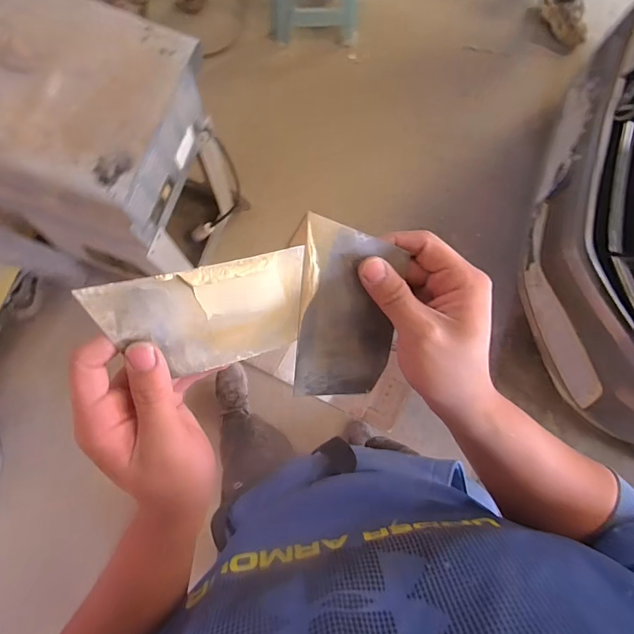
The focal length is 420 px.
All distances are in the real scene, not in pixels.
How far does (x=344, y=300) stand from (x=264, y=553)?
0.217 meters

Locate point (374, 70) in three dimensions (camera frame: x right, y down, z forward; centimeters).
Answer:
(26.2, -112.0, 190.5)

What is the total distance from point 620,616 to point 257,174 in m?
2.199

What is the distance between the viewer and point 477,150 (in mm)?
1981

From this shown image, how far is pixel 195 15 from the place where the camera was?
1821 mm

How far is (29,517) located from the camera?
61.52 inches

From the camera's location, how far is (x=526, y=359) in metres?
1.702

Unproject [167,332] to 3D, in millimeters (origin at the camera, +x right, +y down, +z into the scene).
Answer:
(-91, 10, 256)

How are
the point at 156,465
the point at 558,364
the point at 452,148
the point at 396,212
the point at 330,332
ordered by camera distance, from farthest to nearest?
the point at 396,212
the point at 452,148
the point at 558,364
the point at 330,332
the point at 156,465

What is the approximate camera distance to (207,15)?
182.7 cm

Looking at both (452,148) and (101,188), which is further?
(452,148)

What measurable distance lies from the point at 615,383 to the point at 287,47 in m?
1.798

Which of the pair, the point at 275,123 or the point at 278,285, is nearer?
the point at 278,285

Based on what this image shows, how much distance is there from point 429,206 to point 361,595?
211.4cm

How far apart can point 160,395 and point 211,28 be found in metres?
2.115

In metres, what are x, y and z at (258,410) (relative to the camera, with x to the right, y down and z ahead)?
(-0.210, 0.339, 1.511)

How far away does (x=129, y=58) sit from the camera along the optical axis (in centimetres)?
76.2

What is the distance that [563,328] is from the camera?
1.299 m

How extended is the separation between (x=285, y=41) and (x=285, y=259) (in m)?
1.927

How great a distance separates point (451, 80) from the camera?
1.865 meters

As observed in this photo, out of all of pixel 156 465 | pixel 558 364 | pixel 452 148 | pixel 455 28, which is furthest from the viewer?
pixel 452 148

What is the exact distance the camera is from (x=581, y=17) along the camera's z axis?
1807mm

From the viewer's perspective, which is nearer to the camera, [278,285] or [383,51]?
[278,285]
